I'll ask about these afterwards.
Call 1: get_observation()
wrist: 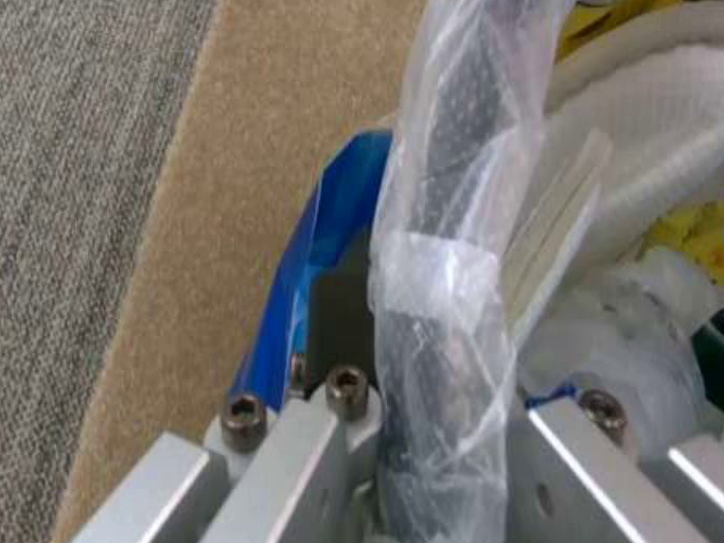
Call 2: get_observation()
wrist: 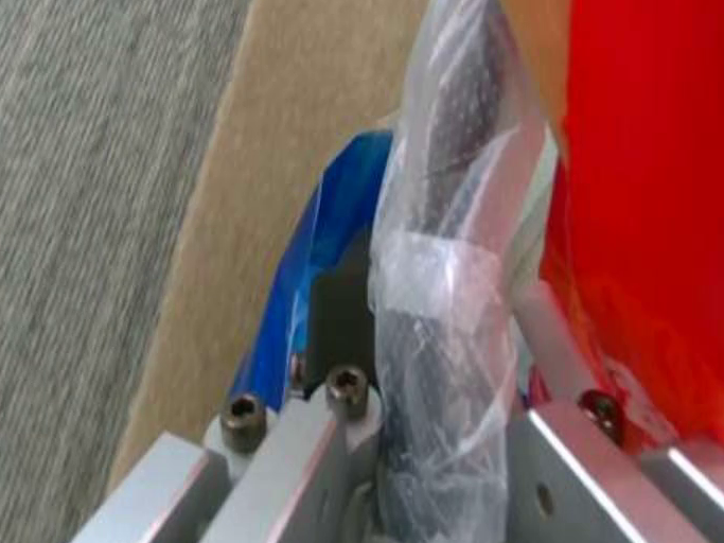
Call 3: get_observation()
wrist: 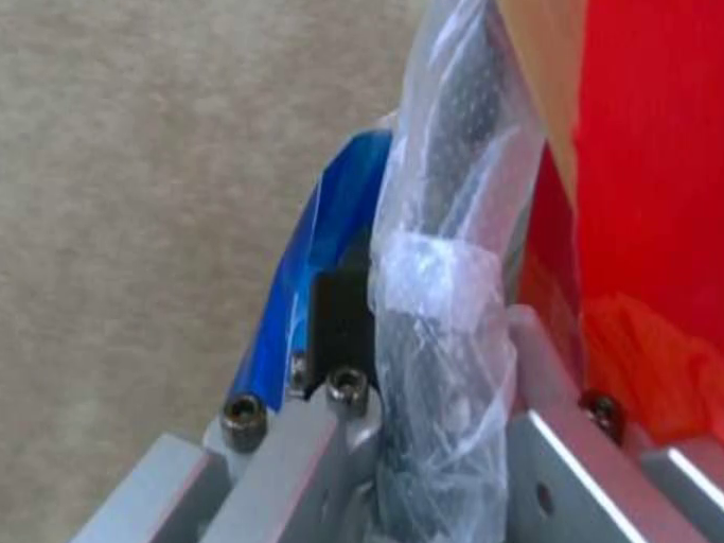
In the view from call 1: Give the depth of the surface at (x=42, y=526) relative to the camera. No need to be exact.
31 centimeters
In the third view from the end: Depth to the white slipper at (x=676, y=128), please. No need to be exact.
15 centimeters
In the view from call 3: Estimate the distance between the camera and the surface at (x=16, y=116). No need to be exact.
39 centimeters
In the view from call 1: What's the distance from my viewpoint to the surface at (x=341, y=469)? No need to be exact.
9 centimeters
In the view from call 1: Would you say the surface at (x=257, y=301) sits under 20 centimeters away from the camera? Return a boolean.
false
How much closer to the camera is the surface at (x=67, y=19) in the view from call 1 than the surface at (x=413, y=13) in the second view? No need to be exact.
11 centimeters
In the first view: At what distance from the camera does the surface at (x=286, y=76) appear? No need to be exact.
42 centimeters
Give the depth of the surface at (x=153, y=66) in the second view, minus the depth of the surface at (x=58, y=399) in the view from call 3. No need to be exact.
7 centimeters
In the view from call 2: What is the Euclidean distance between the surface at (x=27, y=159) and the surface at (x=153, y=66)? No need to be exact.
11 centimeters
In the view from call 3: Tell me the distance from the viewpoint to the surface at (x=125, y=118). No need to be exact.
41 centimeters
